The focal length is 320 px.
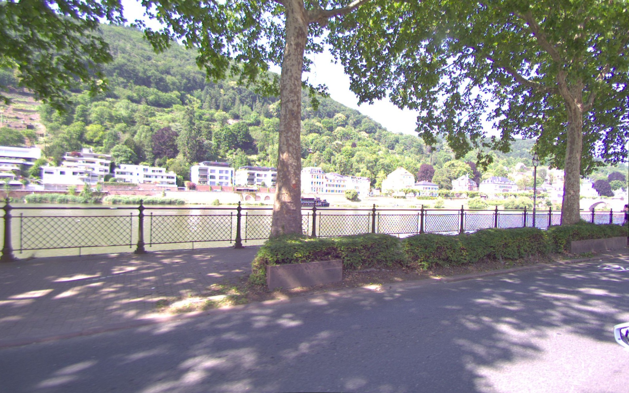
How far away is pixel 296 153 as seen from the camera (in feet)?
21.9

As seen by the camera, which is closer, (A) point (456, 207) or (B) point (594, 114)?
(A) point (456, 207)

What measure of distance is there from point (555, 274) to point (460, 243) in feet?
6.63

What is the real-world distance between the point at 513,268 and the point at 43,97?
12.2 meters

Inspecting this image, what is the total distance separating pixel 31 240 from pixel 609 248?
689 inches

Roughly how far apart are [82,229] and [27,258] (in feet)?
3.56

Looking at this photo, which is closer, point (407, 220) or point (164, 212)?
point (164, 212)

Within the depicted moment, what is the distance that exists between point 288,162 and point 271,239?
5.04 ft

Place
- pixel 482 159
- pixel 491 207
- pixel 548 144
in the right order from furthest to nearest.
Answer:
1. pixel 548 144
2. pixel 482 159
3. pixel 491 207

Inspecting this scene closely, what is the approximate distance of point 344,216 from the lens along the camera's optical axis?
36.7ft

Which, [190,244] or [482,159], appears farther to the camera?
[482,159]

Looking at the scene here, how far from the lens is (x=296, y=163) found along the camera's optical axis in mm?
6649

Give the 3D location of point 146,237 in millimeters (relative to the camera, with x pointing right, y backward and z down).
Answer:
(-4286, -8127, 948)

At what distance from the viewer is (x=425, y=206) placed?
13.3 m

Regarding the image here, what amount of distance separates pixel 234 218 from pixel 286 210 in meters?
3.32

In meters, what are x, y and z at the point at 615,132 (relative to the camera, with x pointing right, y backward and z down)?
(17.72, -19.16, -3.80)

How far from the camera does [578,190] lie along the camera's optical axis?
40.0 ft

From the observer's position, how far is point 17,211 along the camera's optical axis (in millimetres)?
6896

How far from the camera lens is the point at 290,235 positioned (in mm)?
6171

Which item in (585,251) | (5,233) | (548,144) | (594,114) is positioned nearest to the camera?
(5,233)

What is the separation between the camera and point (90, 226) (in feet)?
24.9

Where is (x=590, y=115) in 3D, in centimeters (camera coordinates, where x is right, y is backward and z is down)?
(1712, -2018, -502)

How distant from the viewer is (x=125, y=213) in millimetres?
7944
